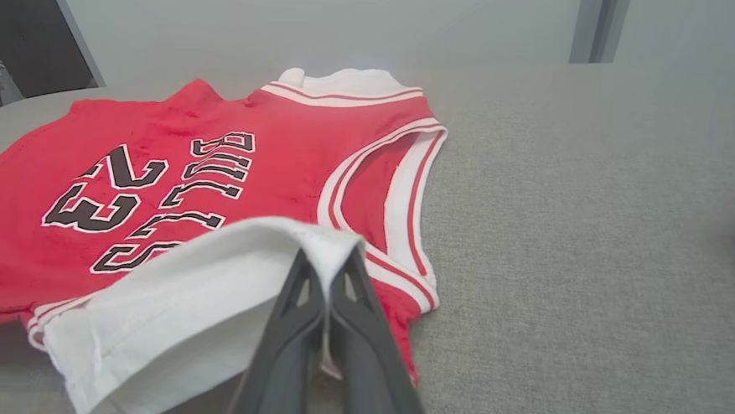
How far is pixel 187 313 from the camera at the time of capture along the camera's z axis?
0.376 feet

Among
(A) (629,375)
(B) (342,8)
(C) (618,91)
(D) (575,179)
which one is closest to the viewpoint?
(A) (629,375)

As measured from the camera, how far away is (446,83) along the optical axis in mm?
400

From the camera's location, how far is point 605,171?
10.91 inches

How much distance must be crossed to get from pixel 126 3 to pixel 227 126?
1.812 feet

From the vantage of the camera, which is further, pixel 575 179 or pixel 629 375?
pixel 575 179

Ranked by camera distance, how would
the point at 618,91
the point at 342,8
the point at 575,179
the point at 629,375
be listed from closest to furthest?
1. the point at 629,375
2. the point at 575,179
3. the point at 618,91
4. the point at 342,8

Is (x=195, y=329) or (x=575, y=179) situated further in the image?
(x=575, y=179)

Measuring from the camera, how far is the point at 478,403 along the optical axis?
0.603 feet

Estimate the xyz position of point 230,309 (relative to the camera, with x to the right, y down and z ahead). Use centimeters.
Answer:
(-3.8, 2.8, 11.1)

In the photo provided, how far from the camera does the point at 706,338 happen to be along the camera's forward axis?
7.66 inches

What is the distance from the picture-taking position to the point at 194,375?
131 millimetres

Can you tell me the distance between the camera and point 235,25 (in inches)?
27.20

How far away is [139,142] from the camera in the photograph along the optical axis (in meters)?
0.336

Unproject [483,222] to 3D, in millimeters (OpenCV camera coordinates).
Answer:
(66, 9, 248)

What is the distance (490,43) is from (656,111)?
382mm

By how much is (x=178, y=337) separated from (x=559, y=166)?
25.4 centimetres

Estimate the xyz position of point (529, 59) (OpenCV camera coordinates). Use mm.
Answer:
(255, -234, 670)

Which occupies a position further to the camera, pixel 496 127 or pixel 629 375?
pixel 496 127

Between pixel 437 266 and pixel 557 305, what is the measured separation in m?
0.058

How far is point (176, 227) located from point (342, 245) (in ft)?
0.668

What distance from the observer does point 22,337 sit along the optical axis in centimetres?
22.3

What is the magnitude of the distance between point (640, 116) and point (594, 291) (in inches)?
7.26
